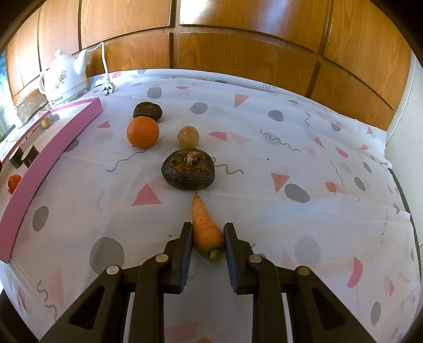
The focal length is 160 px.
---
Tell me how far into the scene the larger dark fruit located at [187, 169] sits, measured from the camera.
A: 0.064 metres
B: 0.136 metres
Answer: B
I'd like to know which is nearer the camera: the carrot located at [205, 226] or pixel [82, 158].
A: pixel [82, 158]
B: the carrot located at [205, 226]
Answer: B
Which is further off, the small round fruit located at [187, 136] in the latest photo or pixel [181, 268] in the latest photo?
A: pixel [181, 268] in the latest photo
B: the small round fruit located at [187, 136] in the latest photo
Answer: B
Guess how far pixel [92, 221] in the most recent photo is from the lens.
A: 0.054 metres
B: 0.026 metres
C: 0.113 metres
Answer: C
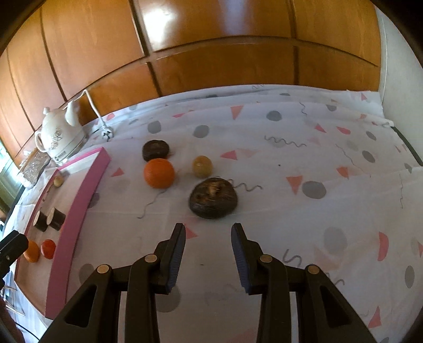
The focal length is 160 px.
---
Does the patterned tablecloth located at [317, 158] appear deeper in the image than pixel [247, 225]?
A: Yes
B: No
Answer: A
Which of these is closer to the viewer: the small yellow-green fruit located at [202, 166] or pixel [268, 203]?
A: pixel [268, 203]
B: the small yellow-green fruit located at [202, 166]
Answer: A
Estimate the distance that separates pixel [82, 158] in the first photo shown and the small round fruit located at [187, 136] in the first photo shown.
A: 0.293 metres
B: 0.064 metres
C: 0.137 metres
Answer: C
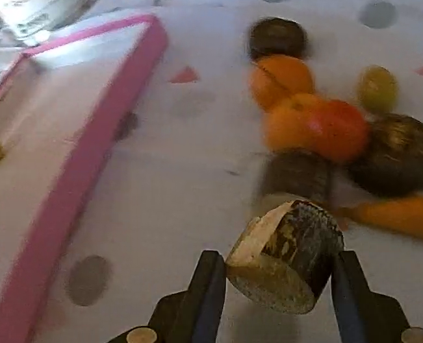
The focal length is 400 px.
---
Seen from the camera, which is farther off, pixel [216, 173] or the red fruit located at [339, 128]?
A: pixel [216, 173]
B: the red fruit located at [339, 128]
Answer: A
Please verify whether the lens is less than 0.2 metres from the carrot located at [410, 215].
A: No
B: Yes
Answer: B
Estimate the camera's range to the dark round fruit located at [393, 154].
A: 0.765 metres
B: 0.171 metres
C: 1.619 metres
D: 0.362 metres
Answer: B
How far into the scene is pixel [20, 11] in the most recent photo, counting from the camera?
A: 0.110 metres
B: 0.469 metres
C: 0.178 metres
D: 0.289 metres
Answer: B
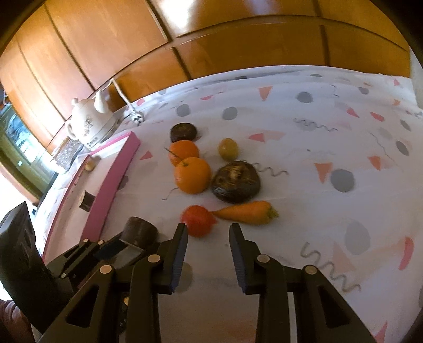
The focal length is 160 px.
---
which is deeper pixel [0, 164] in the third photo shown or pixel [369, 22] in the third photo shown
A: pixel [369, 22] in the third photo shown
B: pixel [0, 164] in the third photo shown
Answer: B
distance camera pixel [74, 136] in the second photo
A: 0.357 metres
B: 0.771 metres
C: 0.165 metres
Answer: A
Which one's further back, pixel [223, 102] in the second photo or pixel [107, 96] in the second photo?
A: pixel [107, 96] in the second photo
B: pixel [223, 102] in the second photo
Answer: A
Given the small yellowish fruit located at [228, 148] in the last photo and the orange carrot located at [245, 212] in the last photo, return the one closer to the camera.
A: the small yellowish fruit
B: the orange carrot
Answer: B
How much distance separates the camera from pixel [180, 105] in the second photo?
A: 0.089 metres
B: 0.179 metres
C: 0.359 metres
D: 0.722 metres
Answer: C
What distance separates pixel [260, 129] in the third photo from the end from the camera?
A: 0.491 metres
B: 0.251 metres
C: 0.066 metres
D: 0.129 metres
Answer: B
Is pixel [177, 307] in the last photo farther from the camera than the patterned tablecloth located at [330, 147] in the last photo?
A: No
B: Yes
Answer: A
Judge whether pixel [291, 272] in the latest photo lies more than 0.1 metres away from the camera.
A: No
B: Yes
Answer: A
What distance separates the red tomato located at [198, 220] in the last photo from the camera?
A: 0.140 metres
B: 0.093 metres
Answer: A
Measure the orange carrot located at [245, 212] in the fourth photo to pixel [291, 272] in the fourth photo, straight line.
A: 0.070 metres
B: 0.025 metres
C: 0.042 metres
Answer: A
